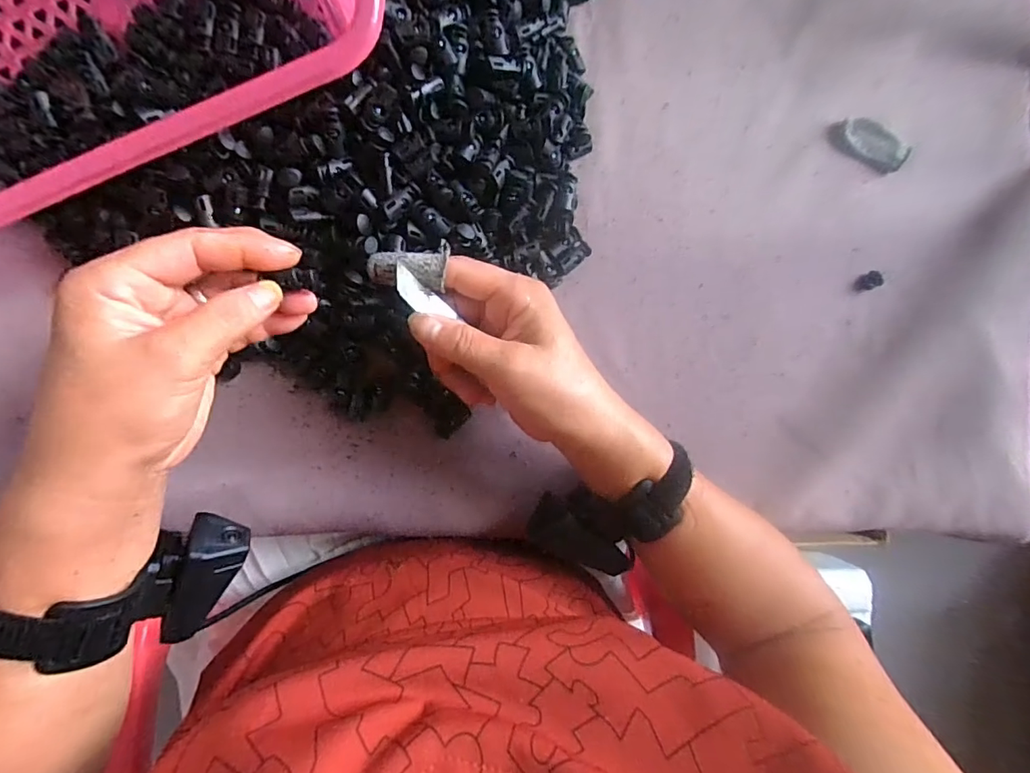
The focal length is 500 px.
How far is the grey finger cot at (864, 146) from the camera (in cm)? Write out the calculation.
Opposite edges: (833, 123), (904, 163)
Real span ≈ 6.4 cm
Apparent span = √((904 - 833)² + (163 - 123)²) = 81 px
Distance from the camera = focal length · real span / apparent span = 500 · 6.4 / 81 = 39.5 cm
